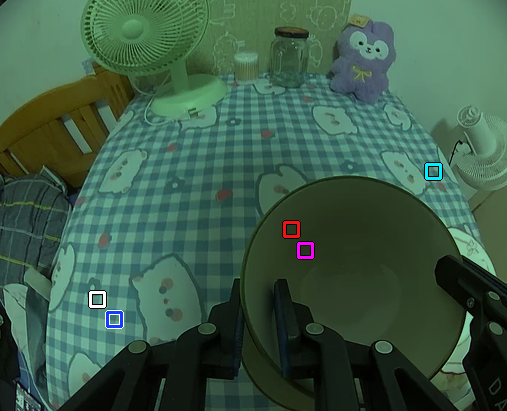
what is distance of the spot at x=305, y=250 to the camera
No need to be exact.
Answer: 14 centimetres.
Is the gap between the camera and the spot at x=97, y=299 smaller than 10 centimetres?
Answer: No.
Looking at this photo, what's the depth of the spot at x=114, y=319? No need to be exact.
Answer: 21 centimetres.
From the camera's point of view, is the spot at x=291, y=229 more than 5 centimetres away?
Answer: Yes.
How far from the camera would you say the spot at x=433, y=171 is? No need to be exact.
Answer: 33 centimetres.
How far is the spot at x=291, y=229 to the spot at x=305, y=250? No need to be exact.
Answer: 2 centimetres.
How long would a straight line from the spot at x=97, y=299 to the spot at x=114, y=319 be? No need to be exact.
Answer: 4 centimetres.
